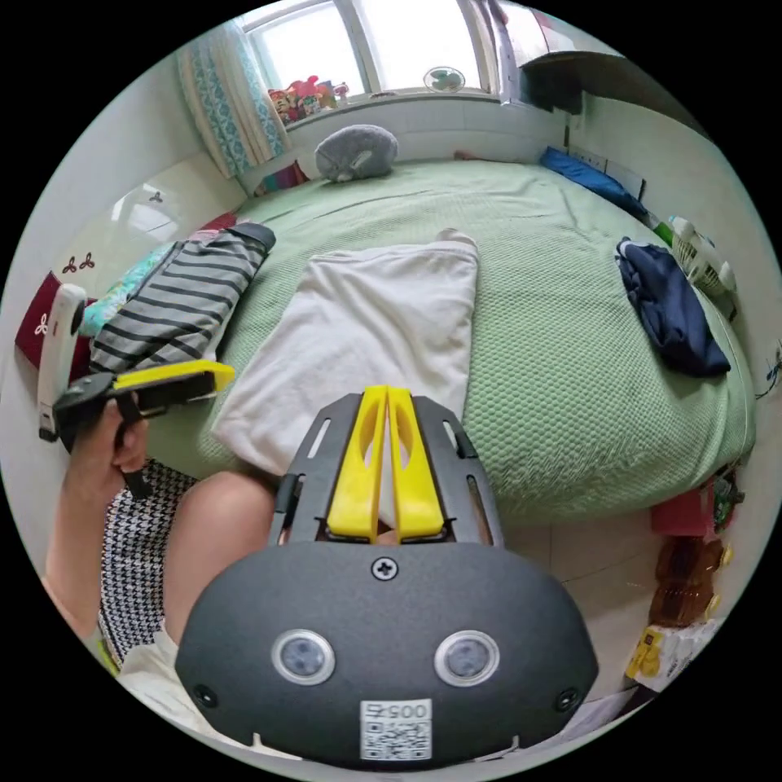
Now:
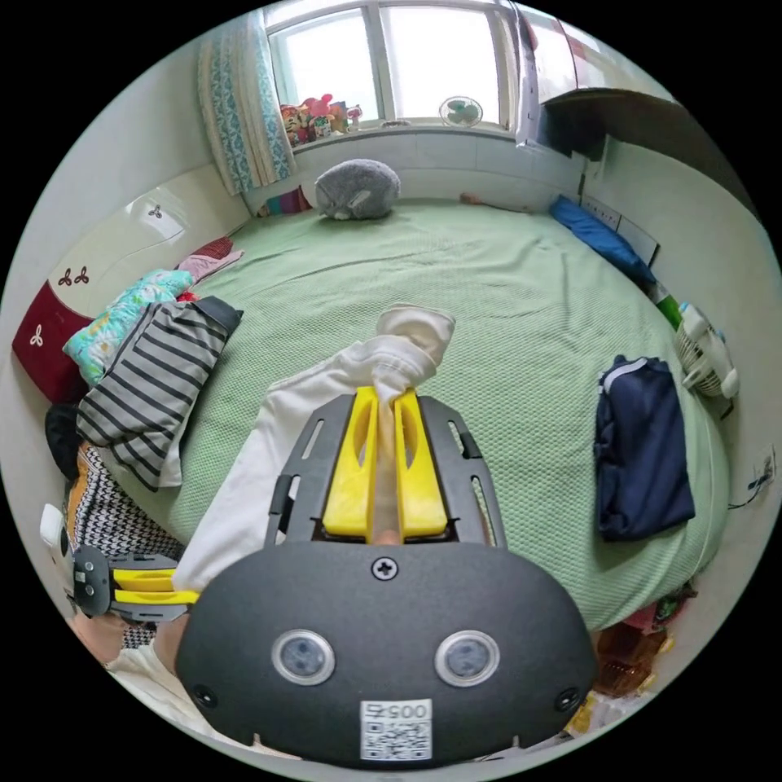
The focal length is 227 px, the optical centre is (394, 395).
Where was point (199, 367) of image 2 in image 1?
[239, 274]
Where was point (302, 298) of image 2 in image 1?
[332, 225]
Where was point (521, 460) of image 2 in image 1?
[575, 295]
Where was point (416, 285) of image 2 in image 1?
[439, 203]
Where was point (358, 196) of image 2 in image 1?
[360, 157]
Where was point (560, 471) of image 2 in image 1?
[608, 306]
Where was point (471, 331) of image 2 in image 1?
[499, 224]
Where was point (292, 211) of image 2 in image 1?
[289, 185]
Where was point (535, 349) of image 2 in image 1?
[556, 233]
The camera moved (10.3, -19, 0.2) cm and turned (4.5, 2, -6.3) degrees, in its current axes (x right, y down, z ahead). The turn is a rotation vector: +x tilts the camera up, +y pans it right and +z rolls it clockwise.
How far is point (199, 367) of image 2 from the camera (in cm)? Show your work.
Same point in image 1: (239, 274)
Lens distortion: too large to triangulate
Depth ≈ 36.4 cm
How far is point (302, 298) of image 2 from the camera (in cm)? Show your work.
Same point in image 1: (332, 225)
Lens distortion: too large to triangulate
Depth ≈ 54.6 cm
